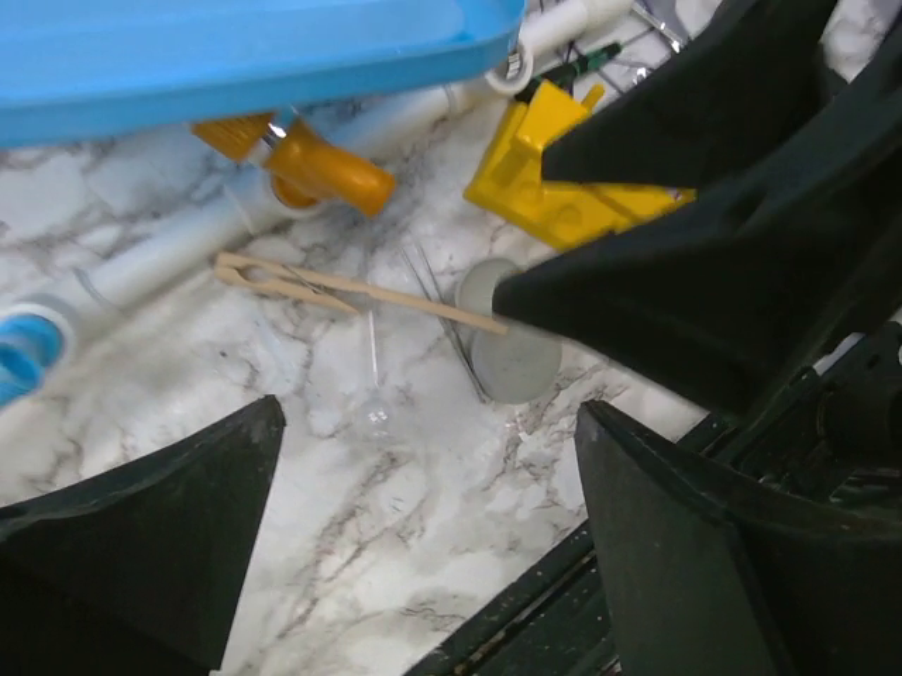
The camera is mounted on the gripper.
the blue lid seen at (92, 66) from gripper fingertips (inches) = 7
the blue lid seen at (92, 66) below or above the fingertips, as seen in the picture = above
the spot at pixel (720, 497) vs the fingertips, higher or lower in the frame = lower
